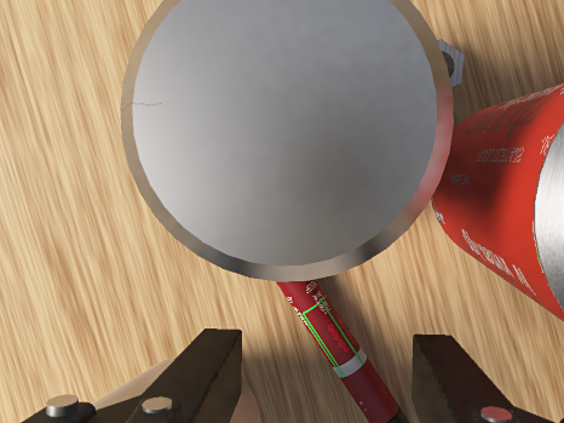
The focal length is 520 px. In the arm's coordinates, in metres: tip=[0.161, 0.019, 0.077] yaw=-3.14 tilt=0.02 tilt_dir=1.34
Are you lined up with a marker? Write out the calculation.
Marker: at (349, 361)
Going straight down, the gripper lands at: (329, 280)
Offset right in the image ≈ 0.009 m
Offset up in the image ≈ -0.030 m
Image right, in the arm's axes = (cos(yaw), sin(yaw)) = (cos(-3.14), sin(-3.14)) = (-1.000, -0.002)
Image up, in the arm's axes = (-sin(yaw), cos(yaw)) = (0.002, -1.000)
Move = offset right * image right + offset up * image up = 0.009 * (-1.000, -0.002) + (-0.030) * (0.002, -1.000) = (-0.009, 0.030) m
Target = tip + move = (0.161, 0.019) + (-0.009, 0.030) = (0.152, 0.049) m
Distance to move = sqrt((-0.009)^2 + 0.030^2) = 0.031 m
Lined up (within 0.02 m)? 0.031 >= 0.02, so no
